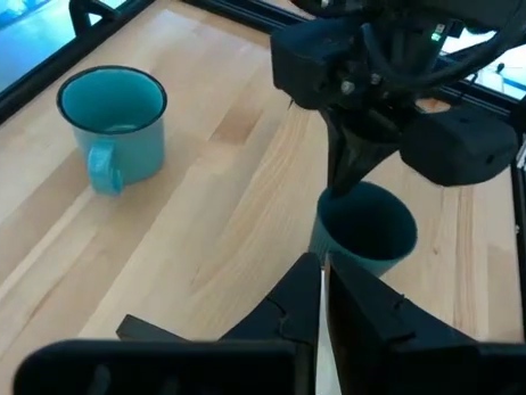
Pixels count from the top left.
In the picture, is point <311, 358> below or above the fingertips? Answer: Below.
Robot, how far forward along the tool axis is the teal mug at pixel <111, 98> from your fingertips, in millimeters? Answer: 380 millimeters.
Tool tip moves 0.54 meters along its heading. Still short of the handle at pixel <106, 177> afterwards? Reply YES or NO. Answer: NO.
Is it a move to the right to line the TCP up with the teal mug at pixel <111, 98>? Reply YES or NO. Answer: NO.
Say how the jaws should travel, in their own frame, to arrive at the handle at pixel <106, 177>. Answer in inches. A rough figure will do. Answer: Left 8 inches, then down 2 inches, then forward 11 inches.
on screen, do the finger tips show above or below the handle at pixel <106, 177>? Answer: Below.
